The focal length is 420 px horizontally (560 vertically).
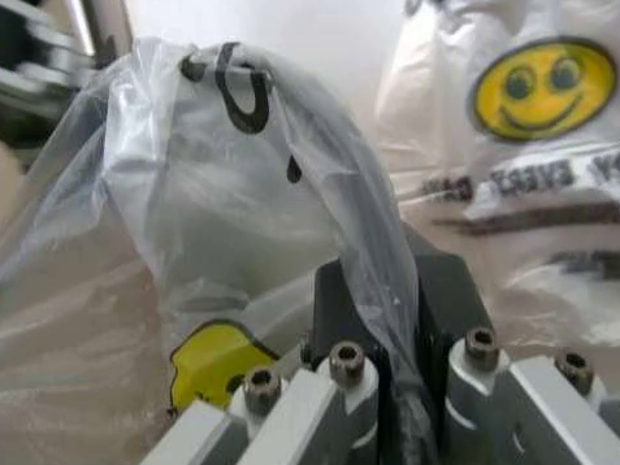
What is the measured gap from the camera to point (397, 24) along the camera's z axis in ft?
1.513

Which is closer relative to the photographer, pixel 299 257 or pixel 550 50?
pixel 299 257

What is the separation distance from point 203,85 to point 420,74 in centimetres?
28.6

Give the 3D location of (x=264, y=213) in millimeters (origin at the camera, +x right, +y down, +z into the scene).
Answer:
(-16, -5, 156)

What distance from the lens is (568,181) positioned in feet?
1.129

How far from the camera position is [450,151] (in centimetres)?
38.5

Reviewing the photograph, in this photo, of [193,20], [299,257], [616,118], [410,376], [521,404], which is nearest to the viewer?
[521,404]

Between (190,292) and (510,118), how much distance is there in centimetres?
30.8

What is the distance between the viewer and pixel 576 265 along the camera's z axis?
35.2 centimetres

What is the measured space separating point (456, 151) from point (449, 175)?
0.061 feet

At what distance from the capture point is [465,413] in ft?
0.292

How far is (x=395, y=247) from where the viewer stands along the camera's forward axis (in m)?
0.109

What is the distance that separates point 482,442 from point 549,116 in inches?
12.97

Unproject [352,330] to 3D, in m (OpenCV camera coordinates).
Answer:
(0.010, 0.018, 0.101)

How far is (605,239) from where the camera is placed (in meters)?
0.338

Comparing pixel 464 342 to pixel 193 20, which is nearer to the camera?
pixel 464 342

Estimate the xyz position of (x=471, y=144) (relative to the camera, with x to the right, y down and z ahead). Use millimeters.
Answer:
(146, -59, 376)

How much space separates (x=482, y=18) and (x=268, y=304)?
0.302 metres

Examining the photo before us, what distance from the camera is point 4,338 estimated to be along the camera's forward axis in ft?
0.603

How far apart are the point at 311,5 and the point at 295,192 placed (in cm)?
44.6

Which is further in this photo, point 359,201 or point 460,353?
point 359,201

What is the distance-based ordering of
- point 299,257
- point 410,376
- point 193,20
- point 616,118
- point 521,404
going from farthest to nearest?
point 193,20
point 616,118
point 299,257
point 410,376
point 521,404

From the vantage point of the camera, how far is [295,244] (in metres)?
0.153
